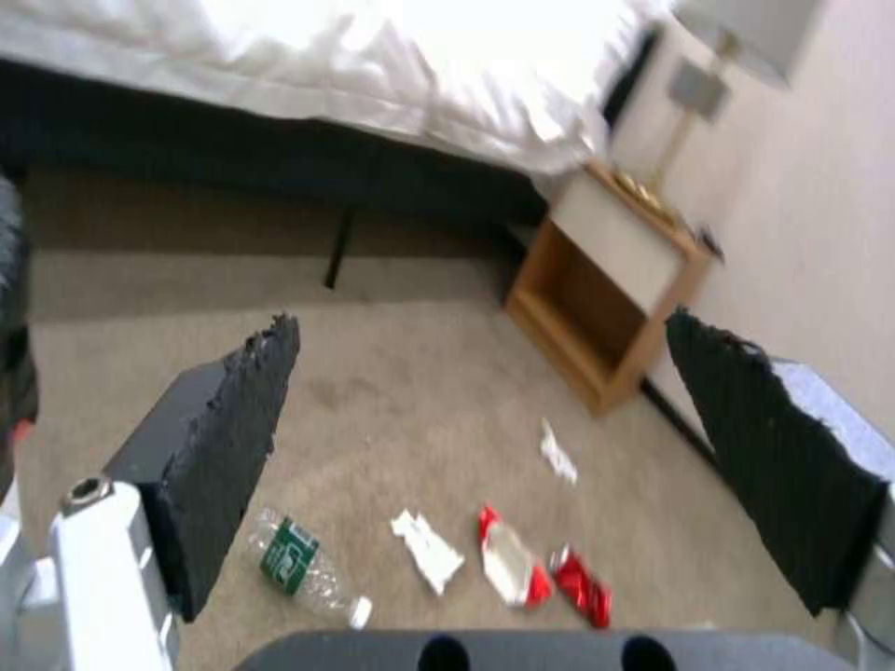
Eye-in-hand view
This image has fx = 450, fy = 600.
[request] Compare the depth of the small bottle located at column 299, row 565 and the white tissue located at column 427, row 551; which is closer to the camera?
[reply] The small bottle is closest.
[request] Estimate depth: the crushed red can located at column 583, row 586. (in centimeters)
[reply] The crushed red can located at column 583, row 586 sits about 80.0 centimeters away.
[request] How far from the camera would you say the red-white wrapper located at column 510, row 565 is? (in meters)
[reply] I'd estimate 0.756 meters.
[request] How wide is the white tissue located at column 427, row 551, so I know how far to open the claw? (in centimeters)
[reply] Around 5.8 centimeters across.
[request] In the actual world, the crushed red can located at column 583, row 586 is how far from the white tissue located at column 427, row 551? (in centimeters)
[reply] I get 29.4 centimeters.
